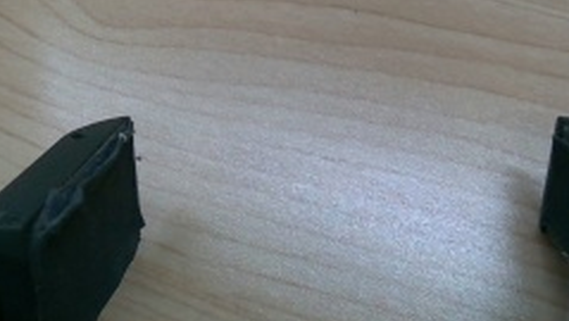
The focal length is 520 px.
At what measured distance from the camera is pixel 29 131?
4.99 inches

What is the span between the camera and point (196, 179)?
0.388 feet

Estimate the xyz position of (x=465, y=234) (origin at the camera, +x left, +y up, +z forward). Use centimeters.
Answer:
(-3.8, -1.5, 10.9)

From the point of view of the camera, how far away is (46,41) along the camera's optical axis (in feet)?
0.446

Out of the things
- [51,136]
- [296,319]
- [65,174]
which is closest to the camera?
[65,174]

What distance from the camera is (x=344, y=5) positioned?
132 millimetres

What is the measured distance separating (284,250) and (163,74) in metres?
0.054

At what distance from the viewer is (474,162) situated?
11.4cm

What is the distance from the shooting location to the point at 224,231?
0.113 metres

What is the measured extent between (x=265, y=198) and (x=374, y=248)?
1.01 inches

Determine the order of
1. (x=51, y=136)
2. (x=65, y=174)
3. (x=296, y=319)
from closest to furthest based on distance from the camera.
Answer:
(x=65, y=174), (x=296, y=319), (x=51, y=136)

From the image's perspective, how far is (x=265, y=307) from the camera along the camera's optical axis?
4.21 inches

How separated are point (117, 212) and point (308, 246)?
42 millimetres

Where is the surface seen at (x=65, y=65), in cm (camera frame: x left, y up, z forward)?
(5.7, 2.5, 13.3)

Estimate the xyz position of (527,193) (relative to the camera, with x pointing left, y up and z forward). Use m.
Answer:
(-0.052, -0.007, 0.110)

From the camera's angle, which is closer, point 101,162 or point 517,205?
point 101,162

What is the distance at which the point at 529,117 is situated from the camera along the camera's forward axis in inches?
4.57

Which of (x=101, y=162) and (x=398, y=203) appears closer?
(x=101, y=162)

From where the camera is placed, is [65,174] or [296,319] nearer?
[65,174]

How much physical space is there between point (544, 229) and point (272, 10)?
0.269 ft

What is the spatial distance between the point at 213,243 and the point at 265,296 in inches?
0.62

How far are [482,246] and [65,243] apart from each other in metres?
0.079

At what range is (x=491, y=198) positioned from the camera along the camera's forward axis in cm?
11.0
